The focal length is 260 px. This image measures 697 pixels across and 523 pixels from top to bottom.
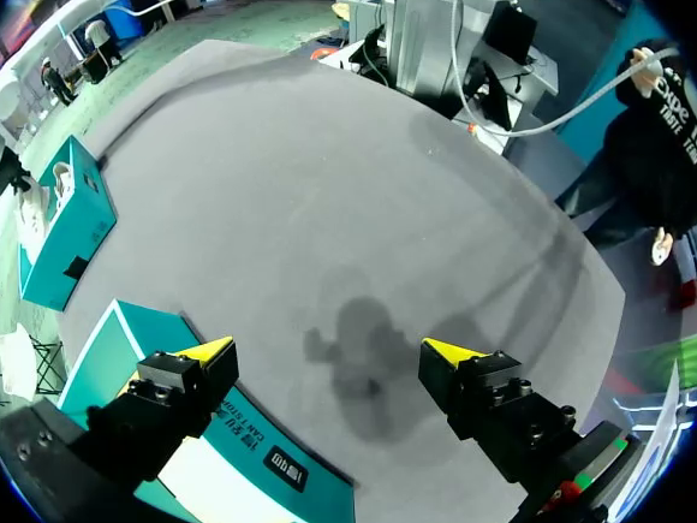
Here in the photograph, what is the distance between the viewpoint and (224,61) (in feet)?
1.757

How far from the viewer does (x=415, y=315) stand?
337 millimetres

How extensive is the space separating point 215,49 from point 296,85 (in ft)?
1.668

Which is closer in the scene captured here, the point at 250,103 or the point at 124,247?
the point at 124,247

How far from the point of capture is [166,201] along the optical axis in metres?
0.385

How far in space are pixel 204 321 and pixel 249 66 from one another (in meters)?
0.662

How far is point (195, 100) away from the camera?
1.562 ft

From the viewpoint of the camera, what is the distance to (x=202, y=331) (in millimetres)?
322

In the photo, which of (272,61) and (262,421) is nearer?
(262,421)

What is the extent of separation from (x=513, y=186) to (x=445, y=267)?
239mm

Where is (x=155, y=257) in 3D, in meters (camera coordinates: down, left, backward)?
(-0.003, 0.336, -0.352)

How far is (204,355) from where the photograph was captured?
0.081 metres

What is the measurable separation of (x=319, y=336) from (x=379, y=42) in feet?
4.271

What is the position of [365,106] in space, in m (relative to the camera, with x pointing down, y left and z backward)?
(-0.317, -0.038, -0.453)

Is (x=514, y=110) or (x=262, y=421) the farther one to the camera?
(x=514, y=110)

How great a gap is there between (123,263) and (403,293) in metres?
0.508

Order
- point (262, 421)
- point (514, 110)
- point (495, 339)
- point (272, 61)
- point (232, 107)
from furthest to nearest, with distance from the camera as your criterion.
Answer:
1. point (514, 110)
2. point (272, 61)
3. point (232, 107)
4. point (495, 339)
5. point (262, 421)

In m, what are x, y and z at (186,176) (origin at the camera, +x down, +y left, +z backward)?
(-0.164, 0.313, -0.402)

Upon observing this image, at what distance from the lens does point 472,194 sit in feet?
1.296

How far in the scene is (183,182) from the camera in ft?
1.303

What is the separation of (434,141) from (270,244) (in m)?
0.352

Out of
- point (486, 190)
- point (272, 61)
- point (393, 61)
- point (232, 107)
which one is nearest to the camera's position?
point (486, 190)

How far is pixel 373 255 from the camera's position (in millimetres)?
361
